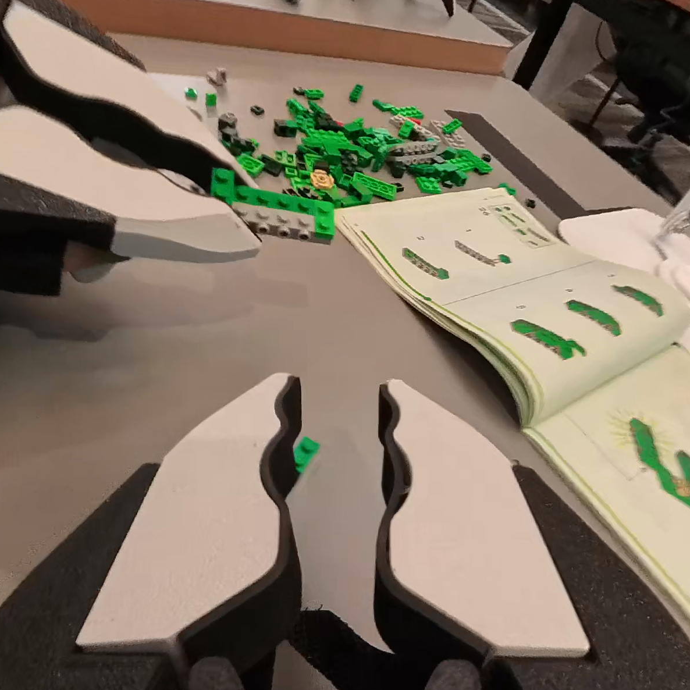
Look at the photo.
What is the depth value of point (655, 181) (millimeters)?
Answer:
About 2290 mm
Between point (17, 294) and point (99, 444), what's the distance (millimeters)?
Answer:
About 87 mm
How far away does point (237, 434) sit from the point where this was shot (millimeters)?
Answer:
About 99 mm
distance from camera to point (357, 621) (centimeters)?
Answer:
About 15.4 cm
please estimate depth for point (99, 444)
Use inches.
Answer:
About 6.9 in
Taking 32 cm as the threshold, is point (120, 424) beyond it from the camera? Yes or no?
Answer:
No
